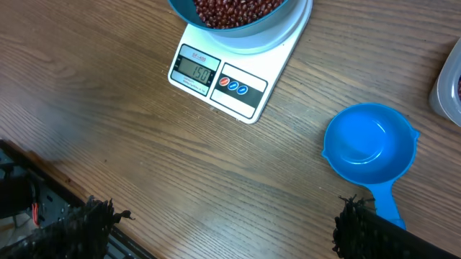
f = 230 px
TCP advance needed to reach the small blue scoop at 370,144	180 mm
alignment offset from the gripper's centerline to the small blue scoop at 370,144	173 mm right, 64 mm down
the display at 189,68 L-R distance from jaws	59 mm left
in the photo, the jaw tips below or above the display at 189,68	below
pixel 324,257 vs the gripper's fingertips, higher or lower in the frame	lower
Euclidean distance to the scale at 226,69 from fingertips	257 mm
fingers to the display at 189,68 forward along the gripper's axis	278 mm
